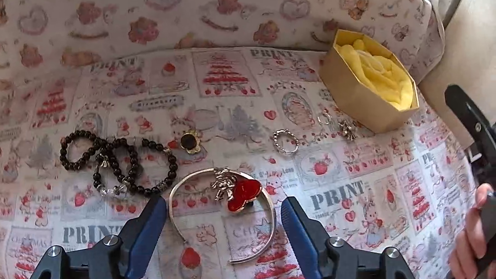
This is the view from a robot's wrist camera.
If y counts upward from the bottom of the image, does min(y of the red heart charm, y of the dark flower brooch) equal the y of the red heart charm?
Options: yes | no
yes

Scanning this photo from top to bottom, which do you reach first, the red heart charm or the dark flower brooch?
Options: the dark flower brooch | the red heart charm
the dark flower brooch

